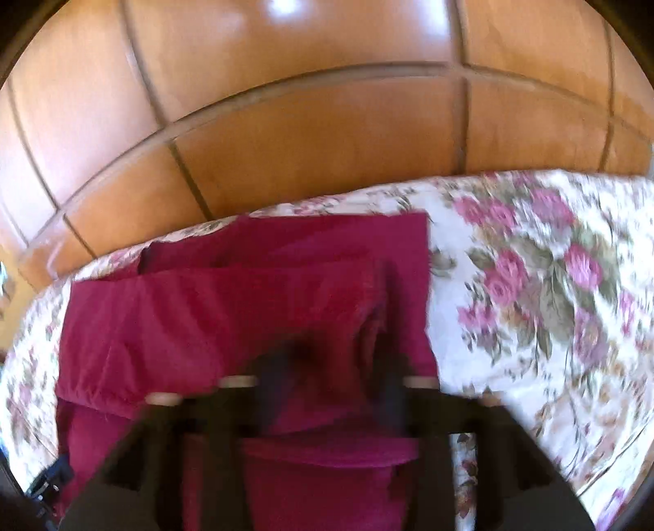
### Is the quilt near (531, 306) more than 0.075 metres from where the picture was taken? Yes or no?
yes

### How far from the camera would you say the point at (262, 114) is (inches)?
approximately 9.9 inches

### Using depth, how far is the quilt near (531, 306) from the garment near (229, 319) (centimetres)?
approximately 22.1 centimetres

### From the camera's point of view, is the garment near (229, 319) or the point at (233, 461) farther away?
the garment near (229, 319)

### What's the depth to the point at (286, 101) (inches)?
approximately 9.5 inches

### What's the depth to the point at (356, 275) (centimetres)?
approximately 14.3 centimetres

